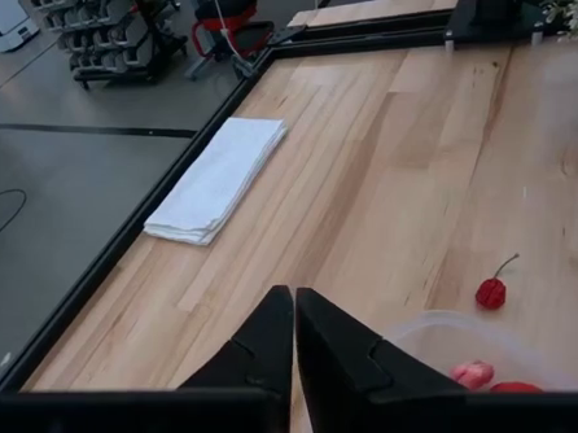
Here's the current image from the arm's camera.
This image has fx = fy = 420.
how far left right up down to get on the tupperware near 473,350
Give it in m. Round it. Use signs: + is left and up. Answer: -0.17, -0.15
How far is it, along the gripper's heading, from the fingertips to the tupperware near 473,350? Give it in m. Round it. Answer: 0.19
